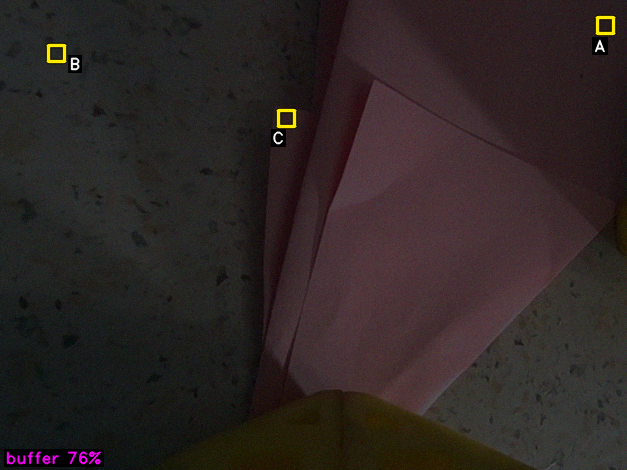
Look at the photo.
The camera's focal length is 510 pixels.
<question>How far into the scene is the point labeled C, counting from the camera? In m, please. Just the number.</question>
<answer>0.102</answer>
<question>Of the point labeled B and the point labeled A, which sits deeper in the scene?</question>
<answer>point labeled A</answer>
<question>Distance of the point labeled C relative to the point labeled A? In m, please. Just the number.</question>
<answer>0.123</answer>
